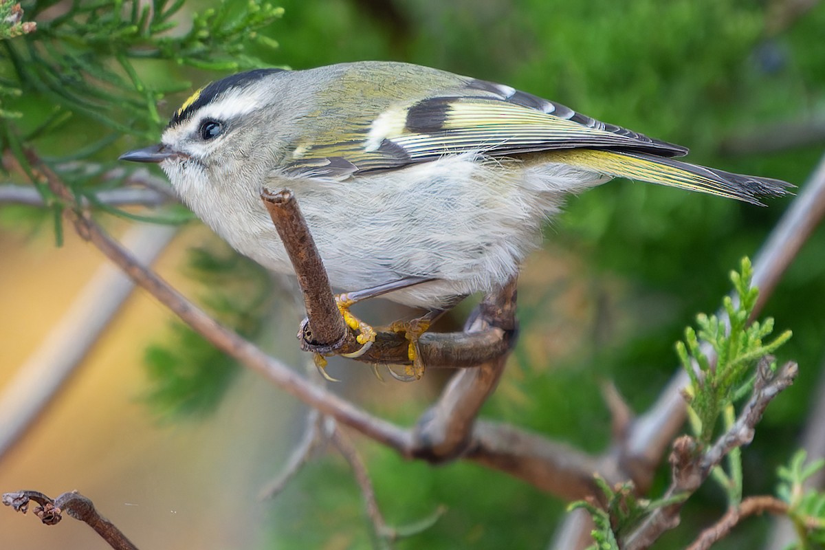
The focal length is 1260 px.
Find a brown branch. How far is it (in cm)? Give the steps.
Location: (346, 408)
Endpoints: (32, 161), (585, 495)
Size in the image = √((585 − 32)² + (495 − 161)²) = 646 px
Actual size ≈ 9.7 cm
Distance from the camera = focal length × actual size ÷ size in the image = 1260 × 9.7 ÷ 646 = 18.9 cm
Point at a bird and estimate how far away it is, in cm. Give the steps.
Location: (407, 174)
Endpoints: (124, 155), (783, 190)
Size in the image = √((783 − 124)² + (190 − 155)²) = 660 px
Actual size ≈ 8.9 cm
Distance from the camera = focal length × actual size ÷ size in the image = 1260 × 8.9 ÷ 660 = 17.0 cm
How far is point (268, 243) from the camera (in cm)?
16.4
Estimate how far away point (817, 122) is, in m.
0.23
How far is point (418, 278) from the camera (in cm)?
16.7
